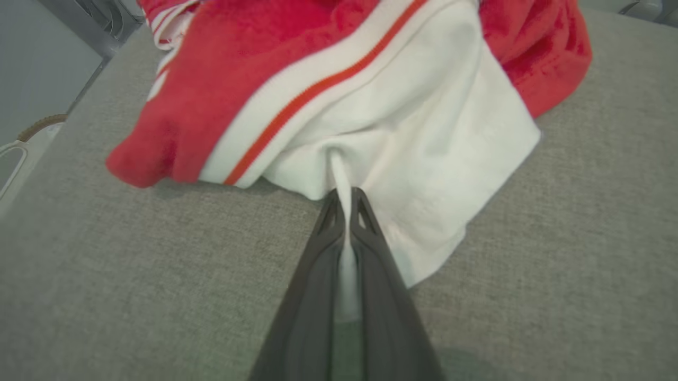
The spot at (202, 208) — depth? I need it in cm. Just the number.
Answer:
10.4
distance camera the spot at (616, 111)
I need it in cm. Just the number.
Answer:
10.4
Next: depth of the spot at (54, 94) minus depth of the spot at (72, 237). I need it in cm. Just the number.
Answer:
31.5
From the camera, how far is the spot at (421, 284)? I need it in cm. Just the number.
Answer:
8.5
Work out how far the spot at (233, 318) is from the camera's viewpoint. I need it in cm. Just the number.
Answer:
8.8
